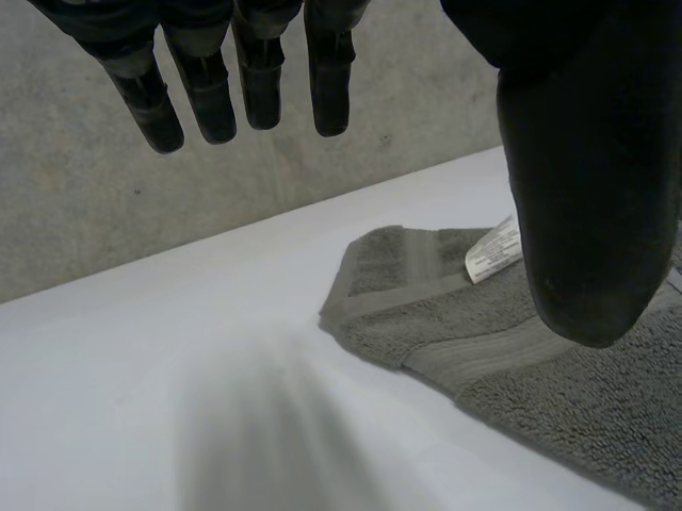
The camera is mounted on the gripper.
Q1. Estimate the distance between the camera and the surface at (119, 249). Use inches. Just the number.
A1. 25.0

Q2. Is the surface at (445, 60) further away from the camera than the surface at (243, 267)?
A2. Yes.

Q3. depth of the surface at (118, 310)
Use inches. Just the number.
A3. 18.5

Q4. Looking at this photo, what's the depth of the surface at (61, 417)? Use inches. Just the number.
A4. 11.8

